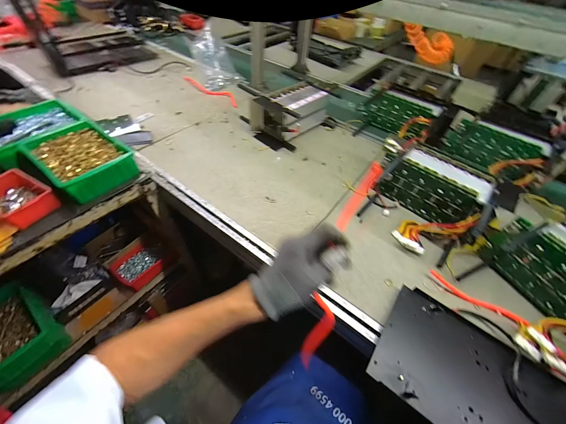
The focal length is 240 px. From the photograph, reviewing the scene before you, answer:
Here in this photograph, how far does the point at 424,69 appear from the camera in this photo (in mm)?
1371

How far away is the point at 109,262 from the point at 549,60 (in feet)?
6.509

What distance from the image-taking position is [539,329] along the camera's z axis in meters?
0.448

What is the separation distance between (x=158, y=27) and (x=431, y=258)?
2.051 m

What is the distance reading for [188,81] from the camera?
3.534 feet

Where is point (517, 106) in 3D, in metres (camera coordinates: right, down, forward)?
(0.991, -0.449, 1.009)

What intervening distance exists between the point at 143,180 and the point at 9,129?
1.402 feet

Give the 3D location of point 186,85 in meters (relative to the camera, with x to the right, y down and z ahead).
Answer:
(-0.427, -0.561, 1.055)

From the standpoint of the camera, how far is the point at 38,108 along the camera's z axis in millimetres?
754

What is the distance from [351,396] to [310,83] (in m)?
0.930

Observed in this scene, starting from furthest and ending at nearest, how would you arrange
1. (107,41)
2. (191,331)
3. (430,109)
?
(107,41) > (430,109) > (191,331)

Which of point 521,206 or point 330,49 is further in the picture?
point 330,49

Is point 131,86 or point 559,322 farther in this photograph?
point 131,86

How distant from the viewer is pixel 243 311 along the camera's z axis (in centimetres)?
28.2

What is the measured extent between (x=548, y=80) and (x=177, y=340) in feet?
4.940

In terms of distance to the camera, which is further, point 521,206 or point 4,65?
point 4,65

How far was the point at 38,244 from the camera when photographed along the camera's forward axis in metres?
0.524

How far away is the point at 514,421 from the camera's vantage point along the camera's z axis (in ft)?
1.257

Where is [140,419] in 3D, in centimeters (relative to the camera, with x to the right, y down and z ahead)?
(-51.4, 75.2, 86.2)

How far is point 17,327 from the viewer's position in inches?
26.72

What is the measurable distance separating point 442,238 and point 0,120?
1.251 metres

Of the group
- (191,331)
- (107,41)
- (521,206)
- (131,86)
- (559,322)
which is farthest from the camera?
(107,41)

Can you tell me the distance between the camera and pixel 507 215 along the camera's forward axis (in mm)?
527
